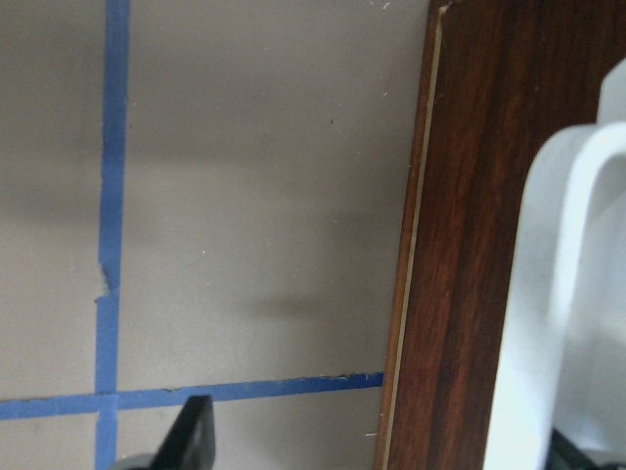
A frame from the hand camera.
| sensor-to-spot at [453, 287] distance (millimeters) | 230 |
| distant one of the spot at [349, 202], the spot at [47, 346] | spot at [349, 202] |
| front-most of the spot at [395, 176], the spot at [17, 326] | spot at [17, 326] |
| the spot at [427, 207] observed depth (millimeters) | 252 |
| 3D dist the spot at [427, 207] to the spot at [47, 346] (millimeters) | 204 |
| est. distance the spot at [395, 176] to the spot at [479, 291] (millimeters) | 87 |
